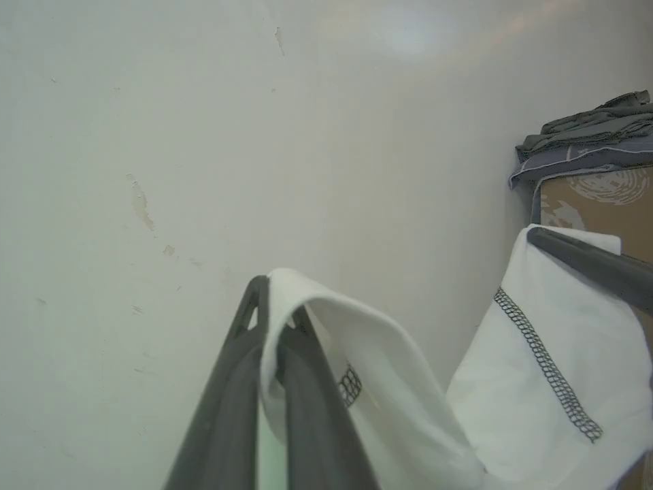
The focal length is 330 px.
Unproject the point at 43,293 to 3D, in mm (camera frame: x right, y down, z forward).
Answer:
(-372, 65, 392)

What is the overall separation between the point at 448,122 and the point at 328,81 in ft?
1.052

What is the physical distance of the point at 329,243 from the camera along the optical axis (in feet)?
2.064

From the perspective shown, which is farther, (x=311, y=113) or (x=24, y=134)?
(x=311, y=113)

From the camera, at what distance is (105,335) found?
0.430 metres

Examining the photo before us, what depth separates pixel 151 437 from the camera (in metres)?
0.467

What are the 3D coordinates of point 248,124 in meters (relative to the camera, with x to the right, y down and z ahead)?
(-0.132, -0.204, 0.549)

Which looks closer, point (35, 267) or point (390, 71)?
point (35, 267)

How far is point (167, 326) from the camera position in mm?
475

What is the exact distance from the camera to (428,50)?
0.756 m

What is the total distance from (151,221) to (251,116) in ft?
0.792

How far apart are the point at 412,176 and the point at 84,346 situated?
26.24 inches

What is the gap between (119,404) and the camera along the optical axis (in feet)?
1.452

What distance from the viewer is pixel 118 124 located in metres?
0.433

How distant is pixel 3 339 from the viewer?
1.203 ft

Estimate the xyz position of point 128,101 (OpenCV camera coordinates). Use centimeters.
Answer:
(-28.2, -20.6, 43.9)

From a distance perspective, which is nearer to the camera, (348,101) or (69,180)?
(69,180)

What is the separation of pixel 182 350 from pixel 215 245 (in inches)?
6.63

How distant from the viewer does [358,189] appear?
0.671m

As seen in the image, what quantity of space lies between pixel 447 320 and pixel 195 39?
74.4 cm

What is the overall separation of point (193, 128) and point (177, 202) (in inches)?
4.69
